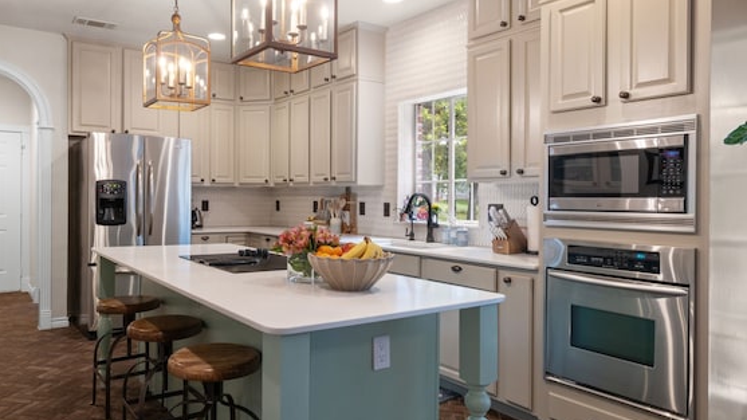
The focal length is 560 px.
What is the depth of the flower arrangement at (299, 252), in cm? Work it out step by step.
Endpoints: (327, 227), (290, 275)
Real size: about 24.0 cm
Size in the image = sqrt((327 - 290)^2 + (275 - 227)^2) = 61 px
Distance from the camera = focal length * real size / size in the image = 560 * 24.0 / 61 = 220.3 cm
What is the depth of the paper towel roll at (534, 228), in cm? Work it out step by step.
Endpoints: (533, 205), (533, 253)
Real size: about 29.0 cm
Size in the image = 253 - 205 = 48 px
Distance from the camera = focal length * real size / size in the image = 560 * 29.0 / 48 = 338.3 cm
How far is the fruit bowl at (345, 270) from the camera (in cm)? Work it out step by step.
Endpoints: (308, 260), (392, 260)
Real size: about 30.8 cm
Size in the image = 392 - 308 = 84 px
Distance from the camera = focal length * real size / size in the image = 560 * 30.8 / 84 = 205.3 cm
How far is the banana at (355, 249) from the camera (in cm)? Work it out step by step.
Endpoints: (344, 259), (366, 241)
Real size: about 10.5 cm
Size in the image = sqrt((366 - 344)^2 + (259 - 241)^2) = 28 px
Distance from the camera = focal length * real size / size in the image = 560 * 10.5 / 28 = 210.0 cm
